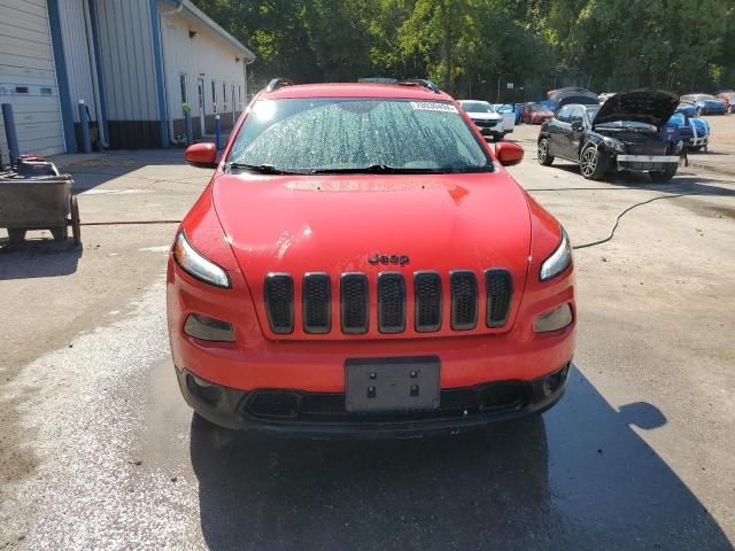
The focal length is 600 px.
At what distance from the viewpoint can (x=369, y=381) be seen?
2371 mm

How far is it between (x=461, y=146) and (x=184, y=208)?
6482 mm

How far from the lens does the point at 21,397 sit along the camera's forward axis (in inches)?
135

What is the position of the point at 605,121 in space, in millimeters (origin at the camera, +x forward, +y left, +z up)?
(12977, -5147, 3336)

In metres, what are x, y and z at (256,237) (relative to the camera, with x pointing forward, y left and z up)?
(2.62, 0.48, 0.17)

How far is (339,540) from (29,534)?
4.01ft

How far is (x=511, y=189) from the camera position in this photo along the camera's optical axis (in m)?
3.22

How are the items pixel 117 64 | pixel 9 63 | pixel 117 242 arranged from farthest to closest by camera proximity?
pixel 117 64
pixel 9 63
pixel 117 242

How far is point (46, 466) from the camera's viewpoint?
2.80 m

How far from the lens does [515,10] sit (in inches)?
2391

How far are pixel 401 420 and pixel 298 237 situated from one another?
0.89m

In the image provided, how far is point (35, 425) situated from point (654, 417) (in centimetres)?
334

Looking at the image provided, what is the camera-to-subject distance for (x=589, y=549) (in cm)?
233

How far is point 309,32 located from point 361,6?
493 centimetres

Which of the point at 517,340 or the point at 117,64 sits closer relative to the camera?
the point at 517,340

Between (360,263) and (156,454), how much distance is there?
4.69 feet

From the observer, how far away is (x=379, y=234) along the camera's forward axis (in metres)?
2.62

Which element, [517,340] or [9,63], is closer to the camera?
[517,340]

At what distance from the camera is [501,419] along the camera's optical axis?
8.22ft

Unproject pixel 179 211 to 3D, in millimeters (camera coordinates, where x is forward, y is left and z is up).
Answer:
(8977, 2805, 952)

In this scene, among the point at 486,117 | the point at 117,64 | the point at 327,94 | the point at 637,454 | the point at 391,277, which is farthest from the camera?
the point at 486,117

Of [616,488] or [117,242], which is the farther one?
[117,242]

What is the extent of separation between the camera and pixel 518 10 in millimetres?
61500
